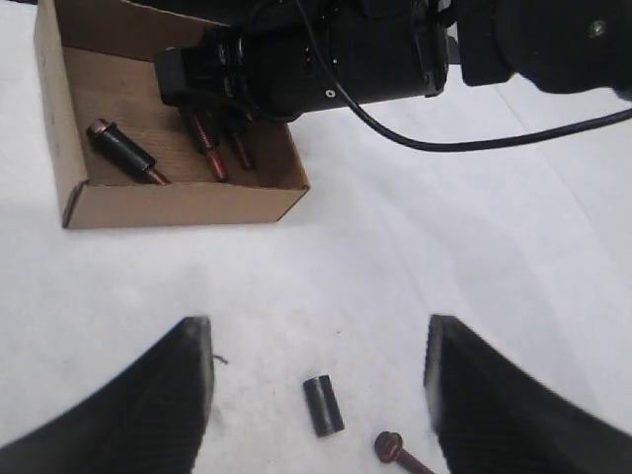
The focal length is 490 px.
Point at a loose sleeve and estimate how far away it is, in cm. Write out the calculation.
Pixel: (323, 405)
Edge pixels: (309, 410), (337, 401)
Apparent size = sqrt((337 - 309)^2 + (410 - 401)^2) = 29 px
True size ≈ 1.8 cm
Depth = focal length * true size / apparent size = 490 * 1.8 / 29 = 30.4 cm
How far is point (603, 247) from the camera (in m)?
0.618
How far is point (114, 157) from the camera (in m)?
0.315
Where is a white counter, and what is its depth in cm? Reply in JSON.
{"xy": [474, 248], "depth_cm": 47.8}
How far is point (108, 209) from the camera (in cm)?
27.7
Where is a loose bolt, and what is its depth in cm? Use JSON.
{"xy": [395, 453], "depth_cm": 30.5}
